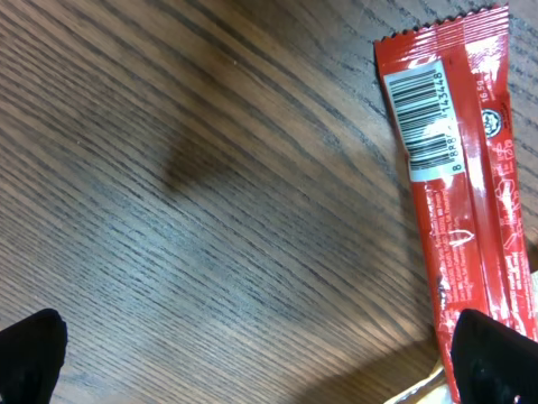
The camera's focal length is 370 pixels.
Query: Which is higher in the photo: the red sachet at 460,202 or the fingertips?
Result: the red sachet at 460,202
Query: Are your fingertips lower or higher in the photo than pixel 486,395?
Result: higher
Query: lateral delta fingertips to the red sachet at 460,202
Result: right: 6.5 centimetres
